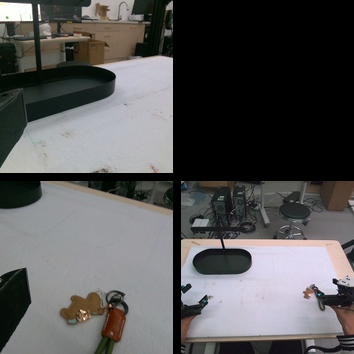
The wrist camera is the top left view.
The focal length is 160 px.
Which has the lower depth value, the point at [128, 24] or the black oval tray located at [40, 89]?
black oval tray located at [40, 89]

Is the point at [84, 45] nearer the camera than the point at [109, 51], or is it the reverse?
point at [84, 45]

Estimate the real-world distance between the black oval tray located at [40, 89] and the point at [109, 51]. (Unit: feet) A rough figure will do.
10

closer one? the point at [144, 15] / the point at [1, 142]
point at [1, 142]

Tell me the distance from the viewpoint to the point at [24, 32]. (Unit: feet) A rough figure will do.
6

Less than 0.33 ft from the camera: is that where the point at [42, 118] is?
no

